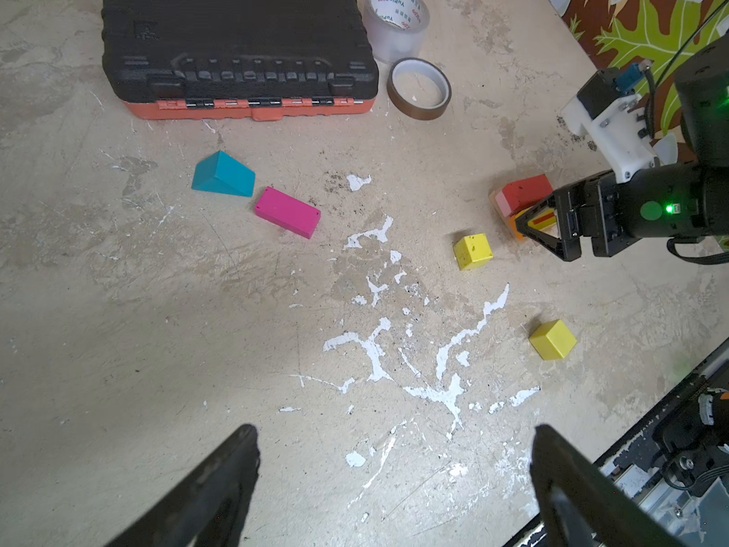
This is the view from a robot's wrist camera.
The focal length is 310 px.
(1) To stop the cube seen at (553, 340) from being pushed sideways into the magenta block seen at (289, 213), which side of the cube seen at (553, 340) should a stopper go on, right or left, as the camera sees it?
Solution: left
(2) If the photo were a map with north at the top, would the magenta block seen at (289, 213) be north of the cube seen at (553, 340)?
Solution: yes
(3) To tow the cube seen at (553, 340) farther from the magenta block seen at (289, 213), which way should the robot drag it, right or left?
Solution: right
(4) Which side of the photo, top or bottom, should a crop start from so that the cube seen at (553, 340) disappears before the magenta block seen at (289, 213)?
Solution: bottom
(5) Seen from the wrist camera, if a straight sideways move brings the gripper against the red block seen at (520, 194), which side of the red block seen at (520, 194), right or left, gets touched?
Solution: left
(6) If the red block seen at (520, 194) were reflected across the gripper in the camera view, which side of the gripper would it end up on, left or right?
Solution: left
